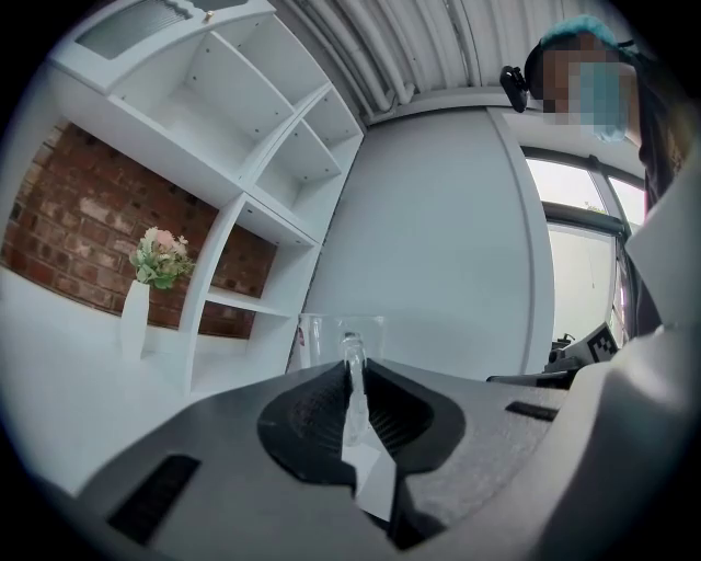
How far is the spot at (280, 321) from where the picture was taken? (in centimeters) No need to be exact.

I'd estimate 52 centimeters.

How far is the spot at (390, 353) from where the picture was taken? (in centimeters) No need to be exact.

I'd estimate 64 centimeters.

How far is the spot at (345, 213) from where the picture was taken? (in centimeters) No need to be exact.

I'd estimate 102 centimeters.

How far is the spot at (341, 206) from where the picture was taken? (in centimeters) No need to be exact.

I'd estimate 107 centimeters.

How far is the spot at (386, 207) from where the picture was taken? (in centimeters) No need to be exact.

I'd estimate 88 centimeters.

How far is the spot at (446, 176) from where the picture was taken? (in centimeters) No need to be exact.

I'd estimate 74 centimeters.

